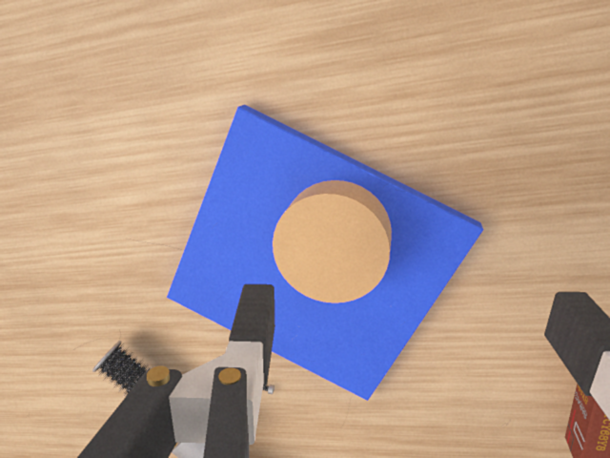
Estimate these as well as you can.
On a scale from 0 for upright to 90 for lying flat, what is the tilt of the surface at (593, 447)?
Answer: 90 degrees
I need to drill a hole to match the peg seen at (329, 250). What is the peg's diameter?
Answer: 4.5 centimeters
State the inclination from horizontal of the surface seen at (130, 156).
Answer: 0 degrees
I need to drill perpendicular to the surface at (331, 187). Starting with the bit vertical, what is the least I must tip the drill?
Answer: 90 degrees
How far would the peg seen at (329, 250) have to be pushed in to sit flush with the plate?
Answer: 1.9 centimeters
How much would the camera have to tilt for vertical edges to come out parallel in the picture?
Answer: 66 degrees
